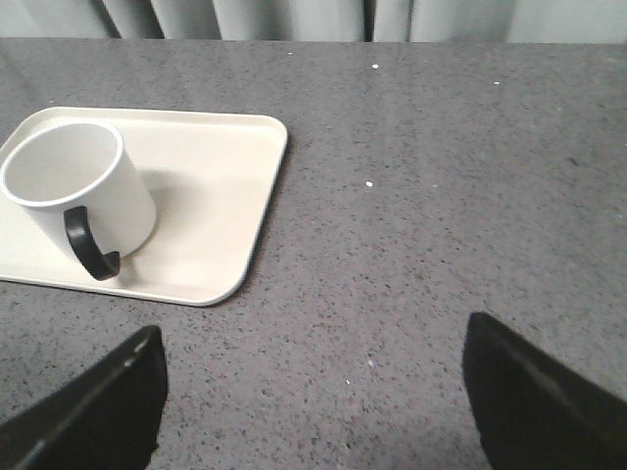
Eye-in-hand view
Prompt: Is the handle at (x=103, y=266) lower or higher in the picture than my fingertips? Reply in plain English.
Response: The handle at (x=103, y=266) is higher in the picture.

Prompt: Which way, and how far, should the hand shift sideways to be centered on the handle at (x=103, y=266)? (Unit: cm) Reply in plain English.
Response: To line the gripper up with the handle at (x=103, y=266), it needs to move 15.6 cm to the left.

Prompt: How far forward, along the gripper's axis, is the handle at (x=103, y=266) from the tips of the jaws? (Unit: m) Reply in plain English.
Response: Projected onto the approach axis, the distance from the fingertips to the handle at (x=103, y=266) comes to 0.222 m.

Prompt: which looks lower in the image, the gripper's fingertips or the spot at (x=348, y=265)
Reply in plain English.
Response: In the image, the gripper's fingertips appear lower than the spot at (x=348, y=265).

